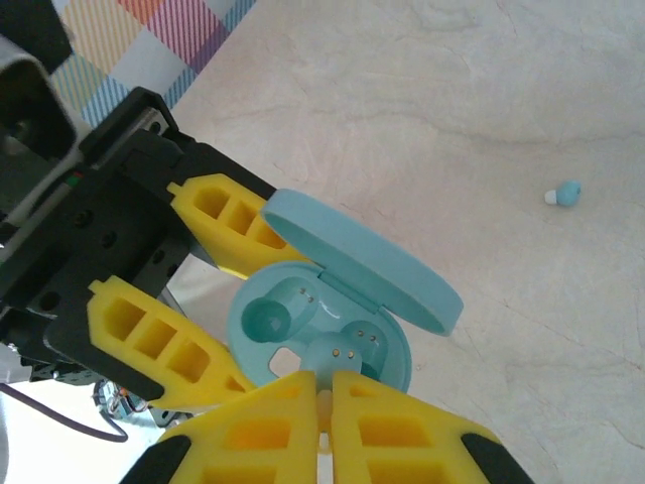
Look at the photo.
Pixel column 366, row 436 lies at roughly 7cm from the camera.
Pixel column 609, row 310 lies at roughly 30cm from the camera.
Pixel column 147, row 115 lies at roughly 16cm from the camera.
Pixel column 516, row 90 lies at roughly 38cm from the camera.
